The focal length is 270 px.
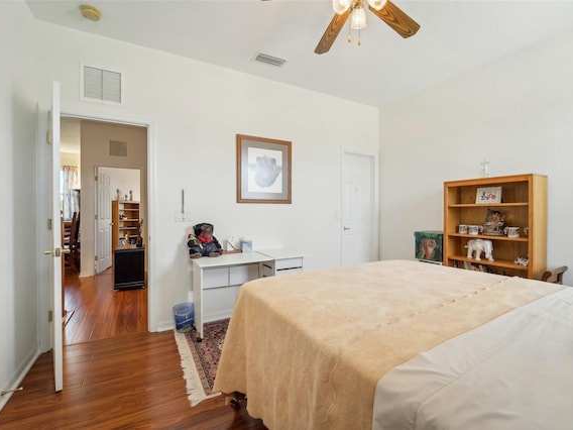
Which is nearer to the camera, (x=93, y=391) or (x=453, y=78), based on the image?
(x=93, y=391)

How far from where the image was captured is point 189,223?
2.91m

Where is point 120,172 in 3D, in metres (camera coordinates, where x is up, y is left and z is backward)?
(0.98, 3.77, -6.36)

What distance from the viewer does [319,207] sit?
3696 mm

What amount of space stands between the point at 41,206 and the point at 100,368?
1.40 metres

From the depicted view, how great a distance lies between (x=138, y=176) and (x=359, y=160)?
5.49m

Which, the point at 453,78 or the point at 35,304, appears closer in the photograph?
the point at 35,304

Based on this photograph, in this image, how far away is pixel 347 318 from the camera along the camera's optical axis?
107 centimetres

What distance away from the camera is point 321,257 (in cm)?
371

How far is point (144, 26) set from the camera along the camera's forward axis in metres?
2.40

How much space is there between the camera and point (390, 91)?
358 cm

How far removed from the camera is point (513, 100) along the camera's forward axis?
2.66 meters

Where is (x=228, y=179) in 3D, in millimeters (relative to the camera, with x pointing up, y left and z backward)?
(406, 650, -3108)

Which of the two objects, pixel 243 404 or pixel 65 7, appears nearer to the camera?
pixel 243 404

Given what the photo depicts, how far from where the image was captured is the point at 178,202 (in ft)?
9.36

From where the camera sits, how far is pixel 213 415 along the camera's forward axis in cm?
159

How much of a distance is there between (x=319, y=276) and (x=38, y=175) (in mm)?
2445

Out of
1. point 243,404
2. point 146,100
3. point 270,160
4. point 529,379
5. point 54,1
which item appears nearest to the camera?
point 529,379

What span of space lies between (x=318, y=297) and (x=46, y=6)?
118 inches

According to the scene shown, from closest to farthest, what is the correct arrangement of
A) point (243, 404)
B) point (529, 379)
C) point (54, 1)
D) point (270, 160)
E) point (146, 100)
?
point (529, 379)
point (243, 404)
point (54, 1)
point (146, 100)
point (270, 160)

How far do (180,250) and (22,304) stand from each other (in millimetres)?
1185

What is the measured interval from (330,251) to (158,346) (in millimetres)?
2291

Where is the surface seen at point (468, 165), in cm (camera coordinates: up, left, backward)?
(58, -210, -305)
